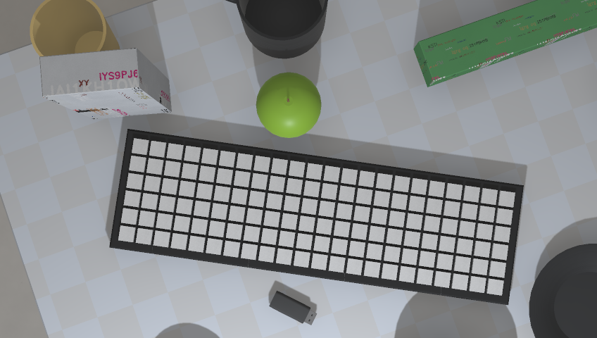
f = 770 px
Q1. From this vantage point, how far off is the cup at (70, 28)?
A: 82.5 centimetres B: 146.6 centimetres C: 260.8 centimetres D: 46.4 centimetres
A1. A

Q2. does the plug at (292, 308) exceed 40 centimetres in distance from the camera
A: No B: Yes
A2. B

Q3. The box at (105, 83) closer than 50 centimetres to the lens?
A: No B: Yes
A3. A

